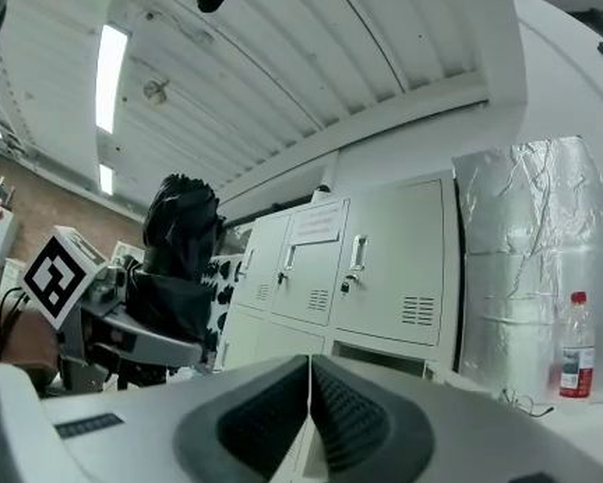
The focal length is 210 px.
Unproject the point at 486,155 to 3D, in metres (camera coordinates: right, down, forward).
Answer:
(0.551, -0.263, 0.485)

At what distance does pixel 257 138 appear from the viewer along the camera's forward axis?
1983 millimetres

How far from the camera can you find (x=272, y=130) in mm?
1851

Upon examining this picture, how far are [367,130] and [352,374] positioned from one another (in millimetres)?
1638

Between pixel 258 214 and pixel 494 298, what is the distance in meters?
2.709

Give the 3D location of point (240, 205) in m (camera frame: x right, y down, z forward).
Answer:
(-0.824, -0.484, 2.799)

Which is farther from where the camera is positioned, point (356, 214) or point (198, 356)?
point (356, 214)

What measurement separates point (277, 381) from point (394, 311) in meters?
0.450

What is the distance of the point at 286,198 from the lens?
236.1 centimetres

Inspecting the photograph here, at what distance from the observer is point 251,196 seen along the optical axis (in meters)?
2.481

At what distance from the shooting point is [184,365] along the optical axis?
16.7cm

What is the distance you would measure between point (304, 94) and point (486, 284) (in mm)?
1666

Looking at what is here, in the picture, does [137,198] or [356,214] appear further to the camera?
[137,198]

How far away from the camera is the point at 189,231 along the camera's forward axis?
0.210 meters

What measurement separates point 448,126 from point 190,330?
4.992 feet

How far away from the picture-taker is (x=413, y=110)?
1136mm

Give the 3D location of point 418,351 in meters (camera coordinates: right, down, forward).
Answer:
(0.247, 0.233, 0.382)

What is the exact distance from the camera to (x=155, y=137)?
2.141 meters

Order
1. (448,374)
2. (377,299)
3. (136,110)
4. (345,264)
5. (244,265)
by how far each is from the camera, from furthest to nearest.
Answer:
(136,110)
(244,265)
(345,264)
(377,299)
(448,374)

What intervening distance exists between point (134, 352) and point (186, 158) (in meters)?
2.935

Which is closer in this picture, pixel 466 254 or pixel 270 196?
pixel 466 254

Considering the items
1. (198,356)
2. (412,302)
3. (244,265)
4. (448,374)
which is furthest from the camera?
(244,265)

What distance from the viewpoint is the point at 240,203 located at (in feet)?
8.948
